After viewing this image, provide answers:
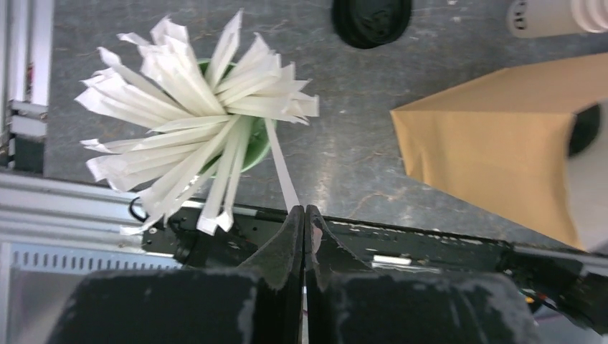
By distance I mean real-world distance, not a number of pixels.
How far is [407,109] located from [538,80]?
150 mm

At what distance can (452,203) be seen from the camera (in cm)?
52.7

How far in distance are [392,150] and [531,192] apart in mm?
233

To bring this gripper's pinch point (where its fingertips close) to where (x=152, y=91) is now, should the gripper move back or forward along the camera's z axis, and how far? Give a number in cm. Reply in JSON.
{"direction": "forward", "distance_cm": 6.3}

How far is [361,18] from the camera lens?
0.380 metres

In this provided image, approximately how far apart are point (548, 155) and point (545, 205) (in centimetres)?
4.7

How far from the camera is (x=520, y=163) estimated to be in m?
0.266

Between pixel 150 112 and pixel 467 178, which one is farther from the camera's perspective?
pixel 467 178

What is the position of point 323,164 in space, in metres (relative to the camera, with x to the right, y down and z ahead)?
(0.021, -0.013, 0.465)

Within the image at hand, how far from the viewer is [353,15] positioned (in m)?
0.374

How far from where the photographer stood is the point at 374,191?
492 mm

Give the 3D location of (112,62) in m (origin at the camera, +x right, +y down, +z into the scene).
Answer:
(-0.122, -0.069, 0.190)

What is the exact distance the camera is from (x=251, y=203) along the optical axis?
455mm

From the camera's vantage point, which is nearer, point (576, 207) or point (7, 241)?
point (576, 207)

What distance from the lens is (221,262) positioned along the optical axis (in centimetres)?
31.2

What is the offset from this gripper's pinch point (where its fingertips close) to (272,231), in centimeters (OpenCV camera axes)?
(-5.1, 6.8, 30.9)

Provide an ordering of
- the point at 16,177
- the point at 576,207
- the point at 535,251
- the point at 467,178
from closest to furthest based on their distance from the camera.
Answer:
1. the point at 576,207
2. the point at 467,178
3. the point at 16,177
4. the point at 535,251

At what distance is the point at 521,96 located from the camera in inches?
11.50

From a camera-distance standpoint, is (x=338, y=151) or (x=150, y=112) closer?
(x=150, y=112)

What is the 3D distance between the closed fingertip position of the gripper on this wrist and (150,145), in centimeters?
14.0

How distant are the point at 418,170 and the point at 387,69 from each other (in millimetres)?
157

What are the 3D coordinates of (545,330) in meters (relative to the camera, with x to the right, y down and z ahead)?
(0.497, 0.329, 0.643)

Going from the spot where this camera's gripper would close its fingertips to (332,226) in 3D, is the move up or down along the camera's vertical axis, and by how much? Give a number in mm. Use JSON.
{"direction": "down", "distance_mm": 65}

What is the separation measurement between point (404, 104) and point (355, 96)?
0.261 feet

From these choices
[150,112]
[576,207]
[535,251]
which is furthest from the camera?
[535,251]

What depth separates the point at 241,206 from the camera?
454 millimetres

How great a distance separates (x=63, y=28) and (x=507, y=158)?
19.82 inches
